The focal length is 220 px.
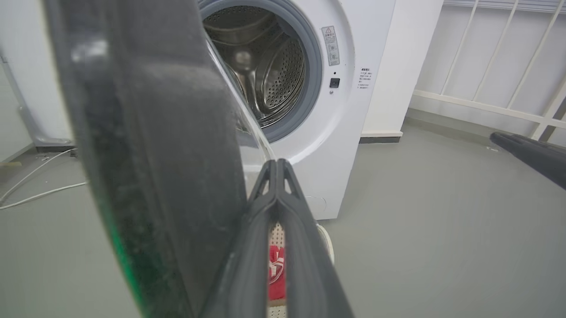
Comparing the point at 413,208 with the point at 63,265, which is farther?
the point at 413,208

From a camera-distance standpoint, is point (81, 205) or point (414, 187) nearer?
point (81, 205)

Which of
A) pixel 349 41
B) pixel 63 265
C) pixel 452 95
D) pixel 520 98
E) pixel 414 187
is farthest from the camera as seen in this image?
pixel 452 95

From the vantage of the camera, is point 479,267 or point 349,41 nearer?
point 349,41

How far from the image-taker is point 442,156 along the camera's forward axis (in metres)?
1.22

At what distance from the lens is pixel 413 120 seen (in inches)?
65.82

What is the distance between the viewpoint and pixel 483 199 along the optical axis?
910mm

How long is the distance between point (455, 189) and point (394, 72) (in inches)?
25.53

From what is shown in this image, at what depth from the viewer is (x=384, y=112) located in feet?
4.06

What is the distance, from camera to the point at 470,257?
2.183 feet

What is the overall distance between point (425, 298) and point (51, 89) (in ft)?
5.33

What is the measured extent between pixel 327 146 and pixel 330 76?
181 millimetres

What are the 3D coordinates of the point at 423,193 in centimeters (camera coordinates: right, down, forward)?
(61.9, 17.3, 92.4)

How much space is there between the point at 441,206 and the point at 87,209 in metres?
1.35

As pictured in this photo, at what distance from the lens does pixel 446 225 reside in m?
0.78

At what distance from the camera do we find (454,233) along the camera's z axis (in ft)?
2.44

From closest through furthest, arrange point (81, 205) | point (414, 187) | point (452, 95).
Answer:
point (81, 205) → point (414, 187) → point (452, 95)

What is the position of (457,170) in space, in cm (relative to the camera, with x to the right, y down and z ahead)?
(92.3, 8.6, 110.0)

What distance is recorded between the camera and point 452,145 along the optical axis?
4.385 ft

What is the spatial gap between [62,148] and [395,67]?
176.5cm

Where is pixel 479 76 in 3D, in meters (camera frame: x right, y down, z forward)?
(1.344, -0.527, 1.402)

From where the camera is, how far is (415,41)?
1.06 metres

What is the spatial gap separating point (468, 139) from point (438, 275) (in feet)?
4.13
